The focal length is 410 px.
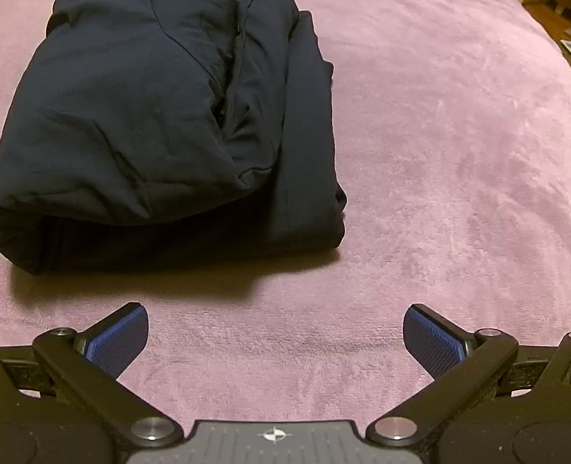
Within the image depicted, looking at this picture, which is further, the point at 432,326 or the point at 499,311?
the point at 499,311

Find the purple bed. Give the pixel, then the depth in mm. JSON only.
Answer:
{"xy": [462, 145], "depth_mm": 383}

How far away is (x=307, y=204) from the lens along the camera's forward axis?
28.5cm

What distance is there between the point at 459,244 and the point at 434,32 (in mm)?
334

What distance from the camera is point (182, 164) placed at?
0.23 metres

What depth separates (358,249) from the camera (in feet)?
1.06

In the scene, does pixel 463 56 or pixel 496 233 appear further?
pixel 463 56

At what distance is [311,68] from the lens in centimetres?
34.8

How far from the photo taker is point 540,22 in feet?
5.00

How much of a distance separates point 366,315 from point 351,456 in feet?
0.81

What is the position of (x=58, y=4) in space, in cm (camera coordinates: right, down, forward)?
(-23.9, -23.7, 33.6)

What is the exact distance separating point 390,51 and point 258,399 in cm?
41.9

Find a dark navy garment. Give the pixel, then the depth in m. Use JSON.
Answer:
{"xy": [170, 124], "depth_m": 0.236}

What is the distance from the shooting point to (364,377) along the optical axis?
271 millimetres

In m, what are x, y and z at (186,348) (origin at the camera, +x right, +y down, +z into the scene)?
(-0.070, 0.083, 0.278)

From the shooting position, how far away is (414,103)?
0.42 meters

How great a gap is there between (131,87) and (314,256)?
0.18 m

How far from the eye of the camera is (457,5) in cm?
53.6

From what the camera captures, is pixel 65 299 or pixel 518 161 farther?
pixel 518 161
